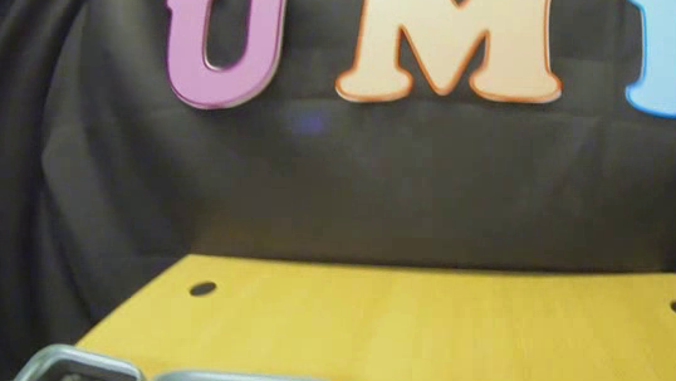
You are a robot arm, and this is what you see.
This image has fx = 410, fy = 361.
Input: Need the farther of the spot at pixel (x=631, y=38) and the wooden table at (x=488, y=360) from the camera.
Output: The spot at pixel (x=631, y=38)
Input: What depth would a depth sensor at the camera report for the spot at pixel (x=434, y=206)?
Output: Roughly 64.8 cm
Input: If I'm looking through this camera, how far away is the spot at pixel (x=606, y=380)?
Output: Roughly 32.7 cm
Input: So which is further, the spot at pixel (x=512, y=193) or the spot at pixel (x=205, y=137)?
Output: The spot at pixel (x=205, y=137)
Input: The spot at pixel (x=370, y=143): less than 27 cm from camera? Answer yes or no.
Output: No
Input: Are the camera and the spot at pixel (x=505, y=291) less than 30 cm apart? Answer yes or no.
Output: No
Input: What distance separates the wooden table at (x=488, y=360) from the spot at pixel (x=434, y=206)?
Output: Roughly 30.9 cm
